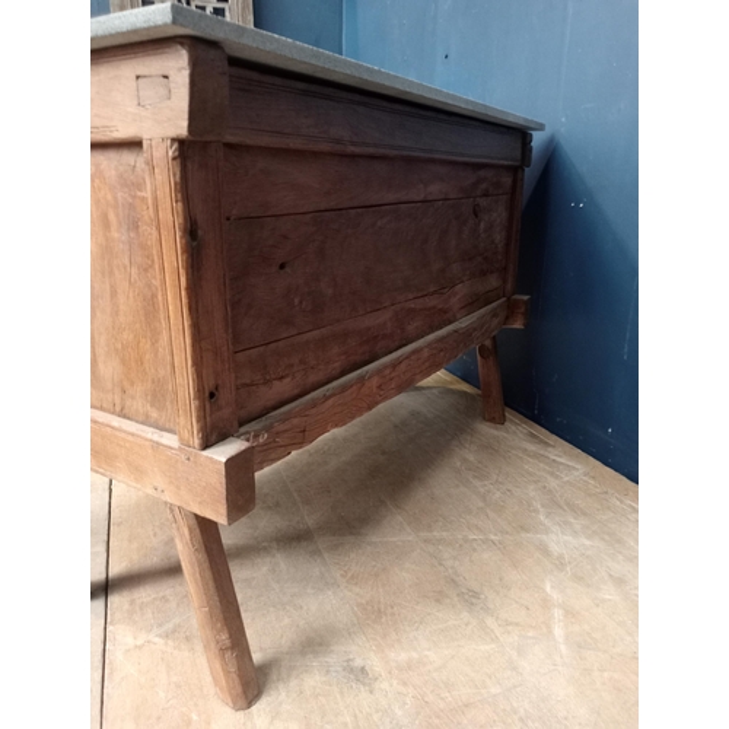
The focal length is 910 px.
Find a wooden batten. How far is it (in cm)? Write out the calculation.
Location: (194, 286)
Opposite edges: (180, 143), (209, 443)
Span in the image = sqrt((209 - 180)^2 + (443 - 143)^2) = 301 px
Real span: about 42.1 cm
Depth = focal length * real span / span in the image = 910 * 42.1 / 301 = 127.3 cm
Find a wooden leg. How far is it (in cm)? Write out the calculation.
Location: (216, 607)
Opposite edges: (185, 509), (244, 707)
Span in the image = sqrt((244 - 185)^2 + (707 - 509)^2) = 207 px
Real span: about 32.8 cm
Depth = focal length * real span / span in the image = 910 * 32.8 / 207 = 144.2 cm
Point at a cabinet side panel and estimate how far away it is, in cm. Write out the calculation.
Location: (350, 260)
Opposite edges: (231, 315), (511, 190)
Span in the image = sqrt((511 - 231)^2 + (315 - 190)^2) = 307 px
Real span: about 53.1 cm
Depth = focal length * real span / span in the image = 910 * 53.1 / 307 = 157.4 cm
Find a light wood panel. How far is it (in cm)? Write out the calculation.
Location: (126, 293)
Opposite edges: (114, 147), (140, 422)
Span in the image = sqrt((140 - 114)^2 + (422 - 147)^2) = 276 px
Real span: about 40.8 cm
Depth = focal length * real span / span in the image = 910 * 40.8 / 276 = 134.5 cm
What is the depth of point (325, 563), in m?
1.793
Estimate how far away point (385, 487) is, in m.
2.112
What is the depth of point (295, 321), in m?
1.472
